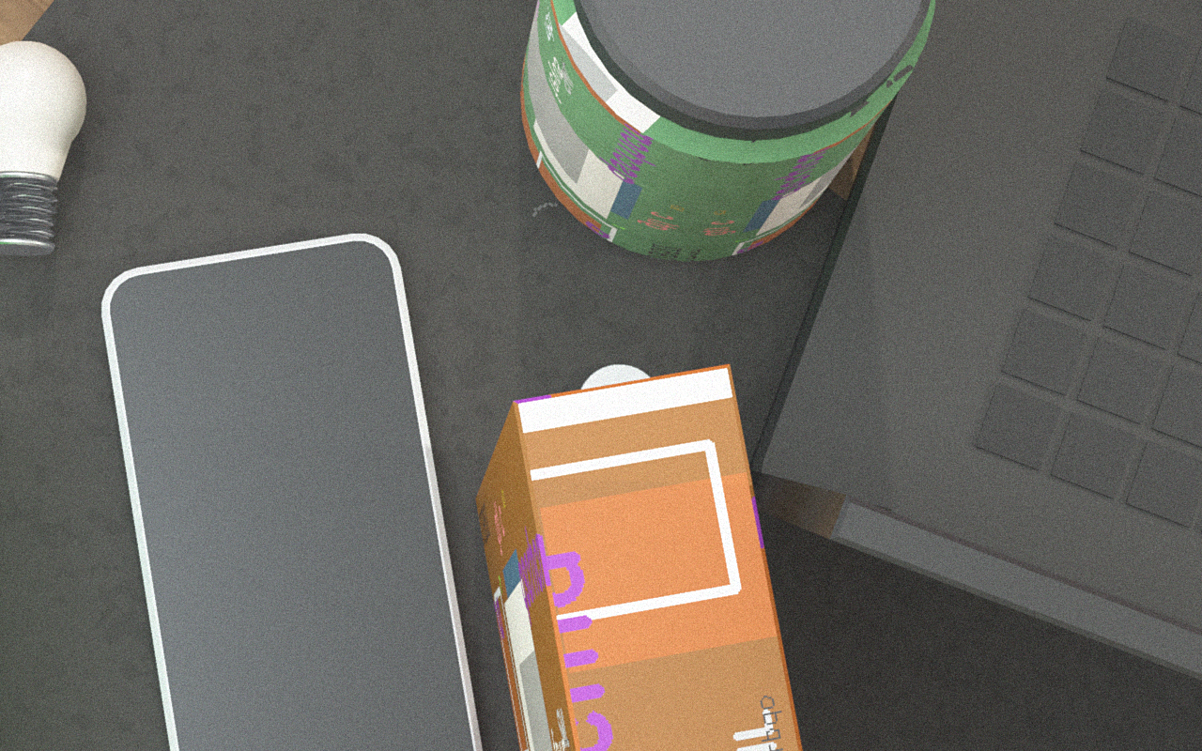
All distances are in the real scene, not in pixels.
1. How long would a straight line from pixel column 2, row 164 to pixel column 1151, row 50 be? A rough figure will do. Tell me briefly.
It's about 11 inches.
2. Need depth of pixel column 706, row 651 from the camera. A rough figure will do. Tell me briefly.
About 23 inches.
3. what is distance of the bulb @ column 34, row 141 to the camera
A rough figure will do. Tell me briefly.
Estimated at 30 inches.
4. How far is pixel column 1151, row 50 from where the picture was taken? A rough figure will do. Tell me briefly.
Roughly 31 inches from the viewpoint.
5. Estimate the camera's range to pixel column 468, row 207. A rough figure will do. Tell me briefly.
Looks like 31 inches.
